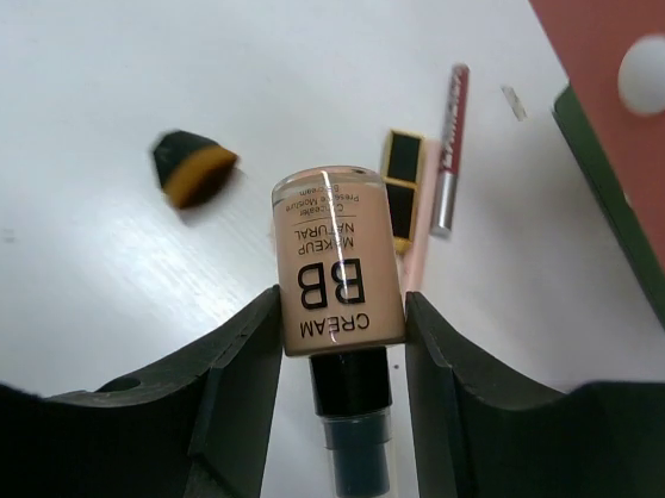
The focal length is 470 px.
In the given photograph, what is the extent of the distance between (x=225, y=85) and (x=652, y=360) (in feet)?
1.081

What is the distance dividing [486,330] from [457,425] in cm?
22.7

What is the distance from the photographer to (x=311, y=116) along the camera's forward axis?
0.311 metres

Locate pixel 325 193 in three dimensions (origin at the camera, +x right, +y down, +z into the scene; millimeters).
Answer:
(-2, -16, 132)

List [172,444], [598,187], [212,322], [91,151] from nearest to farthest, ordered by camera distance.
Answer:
1. [172,444]
2. [212,322]
3. [91,151]
4. [598,187]

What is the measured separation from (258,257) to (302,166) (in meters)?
0.067

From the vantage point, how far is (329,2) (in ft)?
1.135

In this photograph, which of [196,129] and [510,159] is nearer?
[196,129]

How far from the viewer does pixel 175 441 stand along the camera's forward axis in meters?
0.067

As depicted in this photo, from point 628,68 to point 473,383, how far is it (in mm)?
116

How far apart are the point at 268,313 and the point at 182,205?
0.161 metres

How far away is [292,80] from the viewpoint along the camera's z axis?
12.55 inches

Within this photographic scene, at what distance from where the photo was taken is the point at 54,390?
9.45 inches

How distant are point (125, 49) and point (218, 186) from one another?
0.117 meters

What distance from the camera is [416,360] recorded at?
11.3 centimetres

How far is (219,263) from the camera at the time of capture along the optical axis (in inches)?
10.67

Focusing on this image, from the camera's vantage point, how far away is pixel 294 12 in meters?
0.339

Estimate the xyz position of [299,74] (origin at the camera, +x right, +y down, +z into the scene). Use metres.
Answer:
(-0.022, -0.120, 0.321)

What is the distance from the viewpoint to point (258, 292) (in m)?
0.269

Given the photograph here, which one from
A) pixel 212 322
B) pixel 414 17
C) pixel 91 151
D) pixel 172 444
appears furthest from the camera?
pixel 414 17

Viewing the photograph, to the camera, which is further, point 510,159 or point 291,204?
point 510,159

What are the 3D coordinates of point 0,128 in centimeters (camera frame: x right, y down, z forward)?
(-19.3, -7.1, 28.1)

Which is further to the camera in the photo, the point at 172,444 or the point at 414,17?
the point at 414,17
